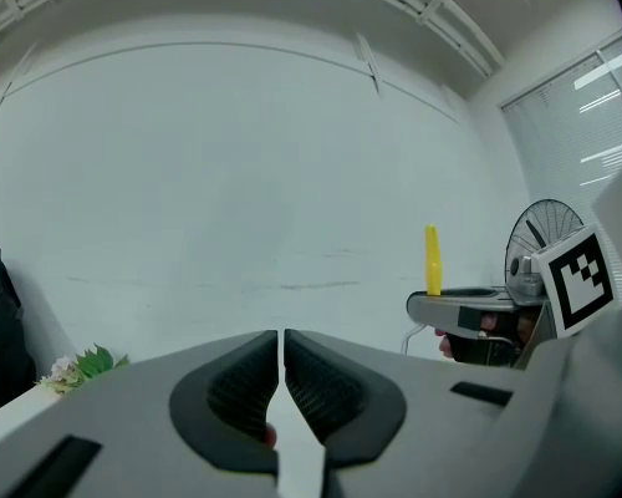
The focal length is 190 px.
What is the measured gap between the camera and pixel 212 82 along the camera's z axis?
52.2 cm

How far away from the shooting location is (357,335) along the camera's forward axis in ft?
2.157

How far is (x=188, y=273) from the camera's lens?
1.565ft

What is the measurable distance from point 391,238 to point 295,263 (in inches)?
15.97

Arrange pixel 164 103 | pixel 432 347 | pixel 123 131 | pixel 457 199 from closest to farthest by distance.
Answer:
pixel 123 131, pixel 164 103, pixel 432 347, pixel 457 199

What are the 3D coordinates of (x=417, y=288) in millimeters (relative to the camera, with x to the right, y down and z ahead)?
(461, 170, 773)

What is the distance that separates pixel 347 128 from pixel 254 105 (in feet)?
1.284

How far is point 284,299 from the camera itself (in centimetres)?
57.2

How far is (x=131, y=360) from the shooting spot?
1.283 feet

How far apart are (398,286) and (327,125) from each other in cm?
70.9

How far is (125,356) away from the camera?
0.376 m

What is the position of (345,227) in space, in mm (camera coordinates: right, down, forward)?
(121, -76, 662)

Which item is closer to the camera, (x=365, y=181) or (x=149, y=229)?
(x=149, y=229)

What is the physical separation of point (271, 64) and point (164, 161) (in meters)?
0.649

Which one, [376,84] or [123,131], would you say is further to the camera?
[376,84]

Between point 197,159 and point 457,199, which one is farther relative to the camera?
point 457,199

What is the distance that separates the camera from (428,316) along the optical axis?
0.534 ft

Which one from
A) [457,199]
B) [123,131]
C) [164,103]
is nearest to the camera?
[123,131]

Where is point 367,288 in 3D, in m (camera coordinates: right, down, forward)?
(0.208, 0.143, 0.681)

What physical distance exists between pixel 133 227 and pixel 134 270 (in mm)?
135

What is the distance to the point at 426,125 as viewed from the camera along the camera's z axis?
929 millimetres

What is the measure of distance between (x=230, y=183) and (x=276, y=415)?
78.5 cm

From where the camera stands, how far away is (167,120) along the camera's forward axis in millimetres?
463
